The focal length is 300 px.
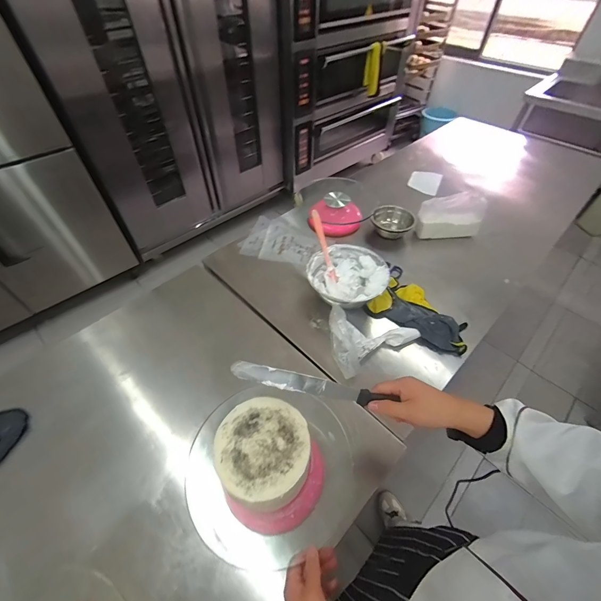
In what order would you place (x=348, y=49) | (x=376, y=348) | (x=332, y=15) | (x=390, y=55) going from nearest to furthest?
(x=376, y=348) < (x=332, y=15) < (x=348, y=49) < (x=390, y=55)

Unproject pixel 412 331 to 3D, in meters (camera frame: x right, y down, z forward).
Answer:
(0.291, 0.079, 0.785)

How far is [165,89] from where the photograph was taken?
144.0cm

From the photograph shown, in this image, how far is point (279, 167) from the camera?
217.9 centimetres

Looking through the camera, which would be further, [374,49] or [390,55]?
[390,55]

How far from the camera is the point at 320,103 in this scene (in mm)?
1922

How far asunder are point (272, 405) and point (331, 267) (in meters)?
0.494

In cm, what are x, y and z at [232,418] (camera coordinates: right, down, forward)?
(-11.1, 19.2, 49.3)

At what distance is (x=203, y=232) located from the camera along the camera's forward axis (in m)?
2.199

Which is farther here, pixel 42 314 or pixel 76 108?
pixel 42 314

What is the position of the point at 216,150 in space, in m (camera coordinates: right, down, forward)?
(-0.488, -0.870, 1.758)

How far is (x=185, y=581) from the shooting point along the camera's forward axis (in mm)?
508

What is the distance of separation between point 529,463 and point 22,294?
6.685ft

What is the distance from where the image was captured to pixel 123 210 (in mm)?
1595

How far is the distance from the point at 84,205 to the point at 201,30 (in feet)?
5.420

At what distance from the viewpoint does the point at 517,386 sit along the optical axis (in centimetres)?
158.5

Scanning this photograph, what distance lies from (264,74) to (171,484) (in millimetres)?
1983

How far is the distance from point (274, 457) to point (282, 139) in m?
2.063

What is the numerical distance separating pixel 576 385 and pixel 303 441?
76.53 inches

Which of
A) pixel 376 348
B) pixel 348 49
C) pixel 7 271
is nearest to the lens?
pixel 376 348

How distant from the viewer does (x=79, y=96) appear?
4.054 feet

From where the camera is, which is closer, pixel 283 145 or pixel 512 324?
pixel 512 324

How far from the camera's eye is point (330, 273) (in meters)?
0.883
